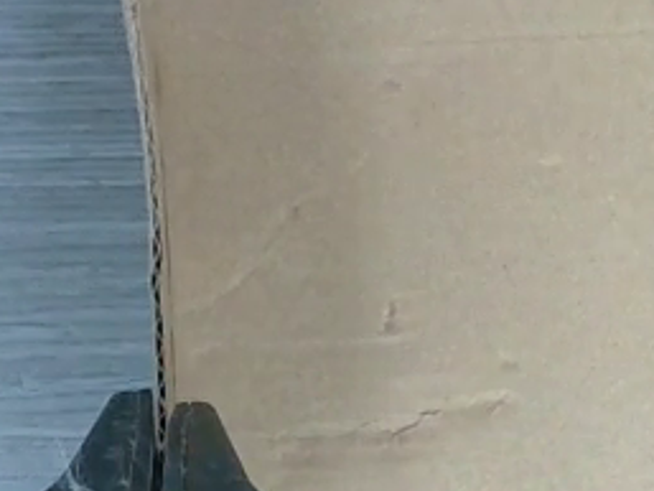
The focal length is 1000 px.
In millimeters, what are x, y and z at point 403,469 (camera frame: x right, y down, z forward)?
(17, 52, 236)

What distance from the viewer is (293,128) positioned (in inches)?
8.80

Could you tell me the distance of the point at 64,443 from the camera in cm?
23.9

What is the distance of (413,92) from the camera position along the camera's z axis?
0.746ft

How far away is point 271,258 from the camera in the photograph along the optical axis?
0.225 metres

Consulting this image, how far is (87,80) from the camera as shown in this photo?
229mm

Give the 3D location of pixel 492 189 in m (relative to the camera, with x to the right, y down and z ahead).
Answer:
(0.036, -0.012, 0.232)

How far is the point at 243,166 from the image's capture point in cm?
22.2

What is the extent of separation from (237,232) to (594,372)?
0.087m

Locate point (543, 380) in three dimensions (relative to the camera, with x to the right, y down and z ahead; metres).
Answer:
(0.048, 0.031, 0.237)

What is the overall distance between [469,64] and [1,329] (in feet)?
0.409

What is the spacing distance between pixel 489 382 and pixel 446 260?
3.0cm

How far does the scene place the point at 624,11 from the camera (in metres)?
0.232

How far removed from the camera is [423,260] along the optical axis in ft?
0.761

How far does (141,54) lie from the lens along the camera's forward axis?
221 mm

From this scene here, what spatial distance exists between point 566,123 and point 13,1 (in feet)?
0.419
